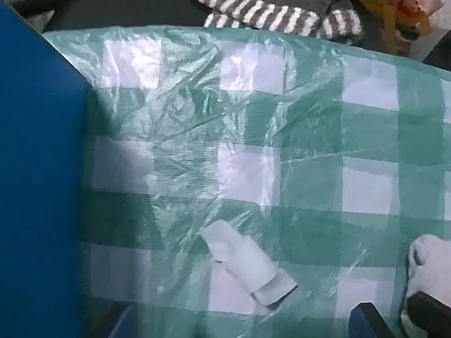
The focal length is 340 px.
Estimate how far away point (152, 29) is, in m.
0.176
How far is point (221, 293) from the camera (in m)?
0.180
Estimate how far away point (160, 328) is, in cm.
17.8
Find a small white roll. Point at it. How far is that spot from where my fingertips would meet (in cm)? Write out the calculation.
Where the fingertips would meet: at (241, 305), depth ~ 13.1 cm
Small white roll: at (247, 266), depth ~ 16.6 cm
Ahead = object depth - fingertip depth = 16.6 - 13.1 = 3.5 cm
Right of the fingertips ~ 0.3 cm
Down from the fingertips ~ -1.0 cm
Straight-line distance = sqrt(ahead**2 + right**2 + down**2) = sqrt(3.5**2 + 0.3**2 + (-1.0)**2) = 3.7 cm
